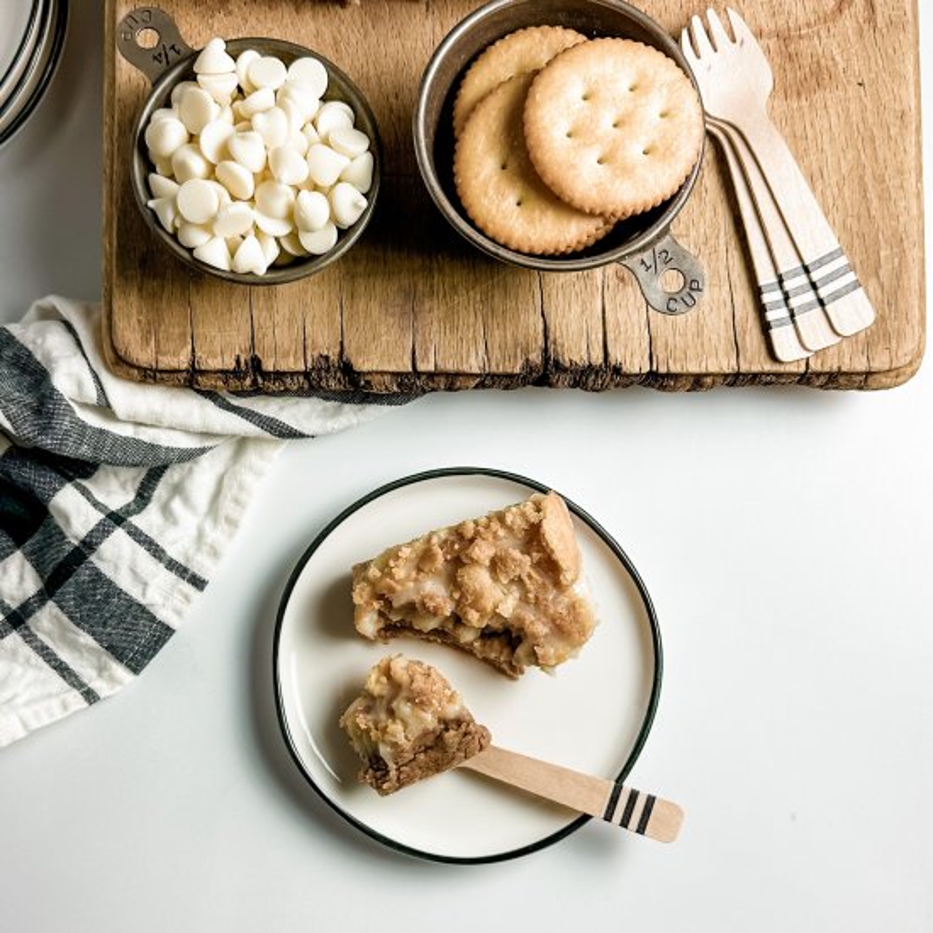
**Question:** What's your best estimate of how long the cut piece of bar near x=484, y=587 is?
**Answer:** 6 cm.

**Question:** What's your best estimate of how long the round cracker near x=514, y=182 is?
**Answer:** 4 cm.

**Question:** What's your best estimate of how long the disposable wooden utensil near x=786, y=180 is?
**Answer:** 10 cm.

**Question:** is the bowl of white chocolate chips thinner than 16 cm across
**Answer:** Yes.

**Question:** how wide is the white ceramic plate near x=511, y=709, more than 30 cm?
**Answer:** No.

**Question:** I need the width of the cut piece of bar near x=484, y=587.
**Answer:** 4 cm.

